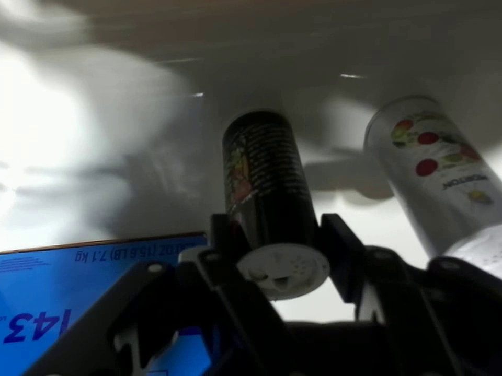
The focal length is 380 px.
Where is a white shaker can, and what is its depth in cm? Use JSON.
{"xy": [451, 178], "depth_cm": 15.7}
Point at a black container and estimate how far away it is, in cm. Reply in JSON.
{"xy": [262, 172], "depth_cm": 17.3}
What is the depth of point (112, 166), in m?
0.23
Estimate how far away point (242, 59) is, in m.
0.19
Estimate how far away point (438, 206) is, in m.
0.15
